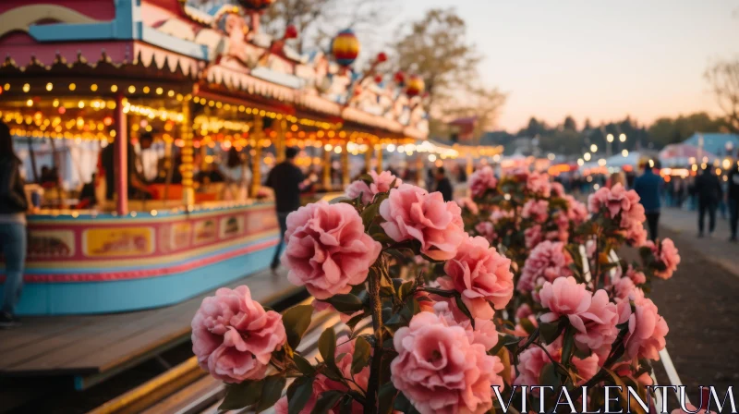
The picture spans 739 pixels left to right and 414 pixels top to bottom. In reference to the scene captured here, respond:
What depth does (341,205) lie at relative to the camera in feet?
5.08

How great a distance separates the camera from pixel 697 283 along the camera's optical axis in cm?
1088

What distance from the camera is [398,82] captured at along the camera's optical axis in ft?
59.5

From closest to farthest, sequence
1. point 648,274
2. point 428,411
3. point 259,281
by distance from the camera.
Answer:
point 428,411 < point 648,274 < point 259,281

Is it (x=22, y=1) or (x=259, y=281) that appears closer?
(x=22, y=1)

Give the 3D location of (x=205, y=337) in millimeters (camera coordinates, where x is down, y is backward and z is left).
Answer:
(295, -1511, 370)

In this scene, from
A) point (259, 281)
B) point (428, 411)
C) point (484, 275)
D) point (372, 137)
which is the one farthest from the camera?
point (372, 137)

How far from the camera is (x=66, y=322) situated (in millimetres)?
6285

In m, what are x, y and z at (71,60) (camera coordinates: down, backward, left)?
(-1.35, -6.16, 2.74)

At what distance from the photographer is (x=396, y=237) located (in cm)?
158

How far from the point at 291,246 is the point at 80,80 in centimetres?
624

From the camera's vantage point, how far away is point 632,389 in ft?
6.10

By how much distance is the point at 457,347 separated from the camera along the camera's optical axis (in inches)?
52.1

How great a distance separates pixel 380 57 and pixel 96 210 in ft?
19.9

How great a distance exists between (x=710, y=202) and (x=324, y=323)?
13.8 metres

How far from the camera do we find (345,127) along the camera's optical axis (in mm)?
15727

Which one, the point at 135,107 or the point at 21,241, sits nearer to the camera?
the point at 21,241

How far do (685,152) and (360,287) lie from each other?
4482 centimetres

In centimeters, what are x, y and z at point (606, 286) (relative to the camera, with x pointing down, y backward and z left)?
(52, -436, -154)

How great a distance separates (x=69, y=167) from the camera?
24969 millimetres

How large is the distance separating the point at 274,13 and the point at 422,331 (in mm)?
27191

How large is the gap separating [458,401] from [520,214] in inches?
183
